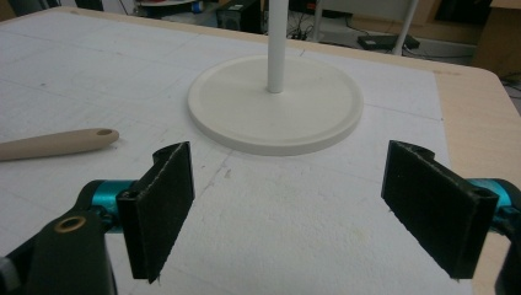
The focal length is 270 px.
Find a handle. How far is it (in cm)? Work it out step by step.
Position in the image: (87, 139)
Opposite edges: (57, 134), (60, 153)
Apparent span = sqrt((60 - 57)**2 + (153 - 134)**2) = 19 px
Actual span ~ 1.9 cm
Distance from the camera = focal length * actual span / apparent span = 270 * 1.9 / 19 = 27.0 cm
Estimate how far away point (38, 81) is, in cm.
36.2
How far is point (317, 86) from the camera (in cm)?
33.1
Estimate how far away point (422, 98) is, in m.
0.33
